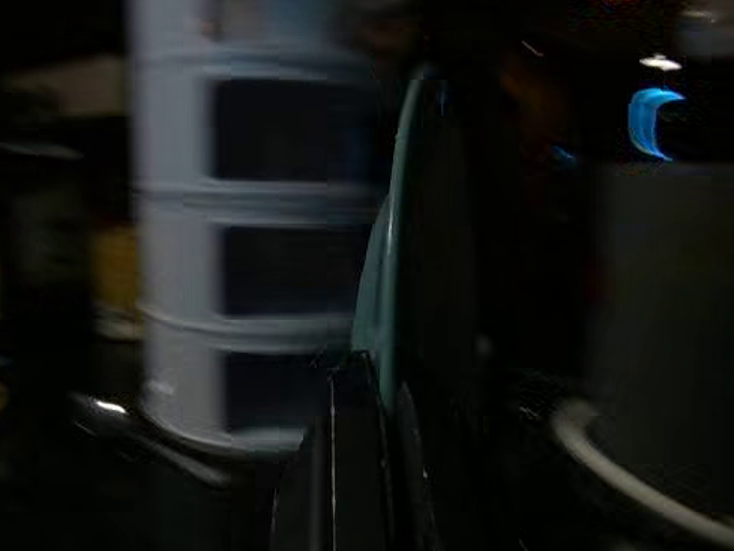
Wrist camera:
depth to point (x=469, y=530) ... 6.8 cm
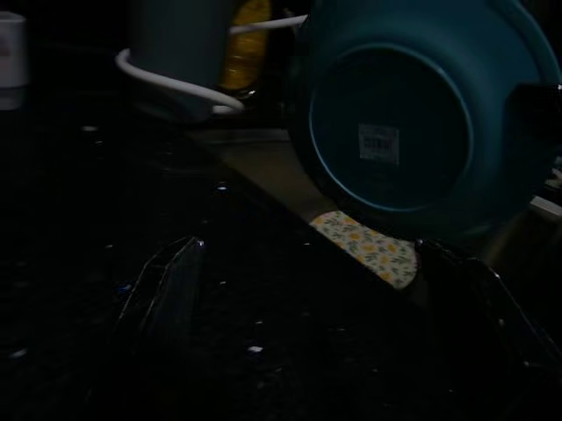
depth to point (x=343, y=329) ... 21.3 cm
